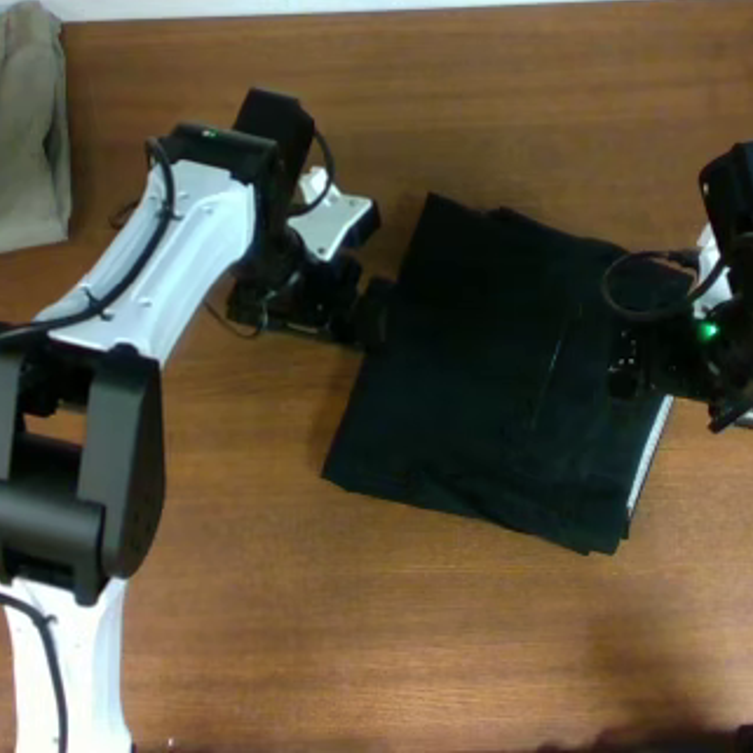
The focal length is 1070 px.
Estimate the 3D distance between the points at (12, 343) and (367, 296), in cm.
35.1
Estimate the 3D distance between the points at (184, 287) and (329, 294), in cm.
23.1
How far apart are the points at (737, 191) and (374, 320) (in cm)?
29.6
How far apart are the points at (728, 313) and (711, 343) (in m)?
0.03
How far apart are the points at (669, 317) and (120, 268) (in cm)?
35.7
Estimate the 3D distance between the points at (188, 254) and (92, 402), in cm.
12.1
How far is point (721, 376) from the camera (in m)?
0.68
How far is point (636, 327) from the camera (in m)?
0.73
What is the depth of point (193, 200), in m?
0.63
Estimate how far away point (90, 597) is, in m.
0.55
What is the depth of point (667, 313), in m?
0.71
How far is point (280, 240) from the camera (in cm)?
77.5
